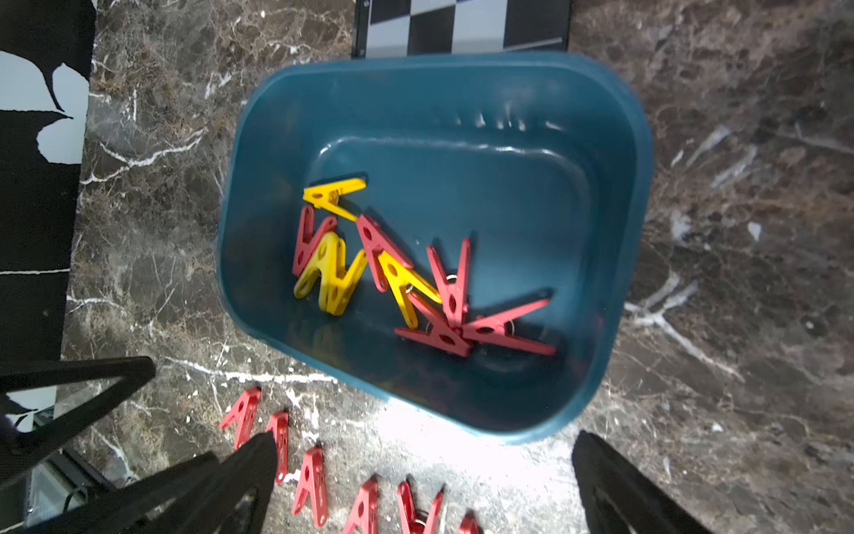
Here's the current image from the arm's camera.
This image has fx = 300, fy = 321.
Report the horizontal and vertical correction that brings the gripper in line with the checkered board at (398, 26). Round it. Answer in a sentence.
To aim the arm at the checkered board, jog it 0.02m to the left and 0.14m up.

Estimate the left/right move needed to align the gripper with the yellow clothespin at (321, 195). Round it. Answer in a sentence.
To be in line with the yellow clothespin at (321, 195), the fingertips should slide 0.09m to the left.

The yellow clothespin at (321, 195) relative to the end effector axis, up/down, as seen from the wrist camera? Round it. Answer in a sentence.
Relative to where the jaws point in the wrist view, the yellow clothespin at (321, 195) is 0.03m up.

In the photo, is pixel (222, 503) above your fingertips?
No.

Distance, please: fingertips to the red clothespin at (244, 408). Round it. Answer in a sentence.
The separation between the fingertips and the red clothespin at (244, 408) measures 0.25m.

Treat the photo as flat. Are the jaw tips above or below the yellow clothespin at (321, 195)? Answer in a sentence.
The jaw tips appear below the yellow clothespin at (321, 195) in the photo.

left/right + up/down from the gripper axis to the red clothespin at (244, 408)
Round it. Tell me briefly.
Go 0.16m to the left and 0.14m down.

